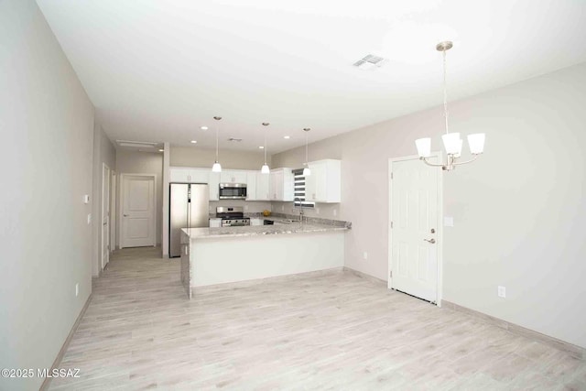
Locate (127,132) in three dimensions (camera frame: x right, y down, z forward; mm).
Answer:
(-3213, -1228, 5766)

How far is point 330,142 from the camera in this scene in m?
6.25

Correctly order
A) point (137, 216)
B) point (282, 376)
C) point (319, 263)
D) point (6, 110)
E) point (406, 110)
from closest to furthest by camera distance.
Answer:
point (6, 110) → point (282, 376) → point (406, 110) → point (319, 263) → point (137, 216)

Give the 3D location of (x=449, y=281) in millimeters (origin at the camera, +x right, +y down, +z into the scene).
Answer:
(2065, 1138, 3922)

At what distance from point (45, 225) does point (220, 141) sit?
4.65 metres

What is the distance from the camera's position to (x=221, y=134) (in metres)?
5.90

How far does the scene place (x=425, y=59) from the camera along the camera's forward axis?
8.91 ft

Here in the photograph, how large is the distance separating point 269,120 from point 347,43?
8.37ft

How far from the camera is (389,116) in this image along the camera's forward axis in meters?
4.64

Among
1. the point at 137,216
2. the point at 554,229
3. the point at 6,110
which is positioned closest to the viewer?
the point at 6,110

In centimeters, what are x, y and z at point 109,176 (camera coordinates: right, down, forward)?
(-428, -45, 692)

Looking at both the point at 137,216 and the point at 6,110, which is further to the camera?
the point at 137,216

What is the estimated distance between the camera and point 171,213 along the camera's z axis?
266 inches

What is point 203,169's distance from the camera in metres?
7.29

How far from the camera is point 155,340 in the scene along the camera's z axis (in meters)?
3.00

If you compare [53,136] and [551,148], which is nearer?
[53,136]

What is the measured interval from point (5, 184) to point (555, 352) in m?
4.54

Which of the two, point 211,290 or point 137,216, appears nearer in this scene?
point 211,290

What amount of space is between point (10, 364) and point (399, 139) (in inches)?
188

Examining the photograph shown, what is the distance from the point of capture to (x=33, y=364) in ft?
6.56

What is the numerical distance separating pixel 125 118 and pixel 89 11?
9.92 ft

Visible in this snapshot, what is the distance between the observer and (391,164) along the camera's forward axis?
4.79m

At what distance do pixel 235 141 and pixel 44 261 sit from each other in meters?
4.79
